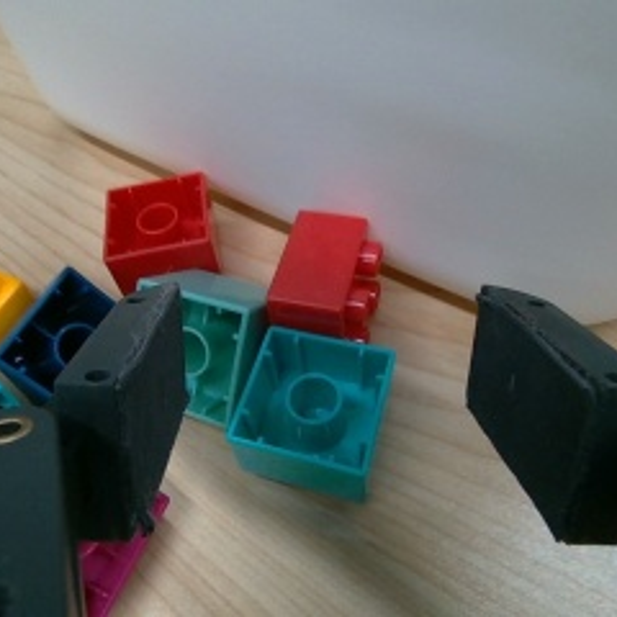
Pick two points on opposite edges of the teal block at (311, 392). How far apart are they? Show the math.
Physical span ≈ 3.4 cm
Edges: (292, 481), (324, 338)
Span in the image = √((324 - 292)² + (481 - 338)²) = 147 px
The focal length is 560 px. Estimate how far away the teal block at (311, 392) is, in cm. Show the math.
Depth = focal length × physical span / span in the image = 560 × 3.4 / 147 = 13.0 cm
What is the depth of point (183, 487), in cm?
14.1
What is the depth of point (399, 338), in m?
0.16
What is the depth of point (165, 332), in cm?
9.0
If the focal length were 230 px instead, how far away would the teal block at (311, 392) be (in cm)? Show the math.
Depth = focal length × physical span / span in the image = 230 × 3.4 / 147 = 5.3 cm
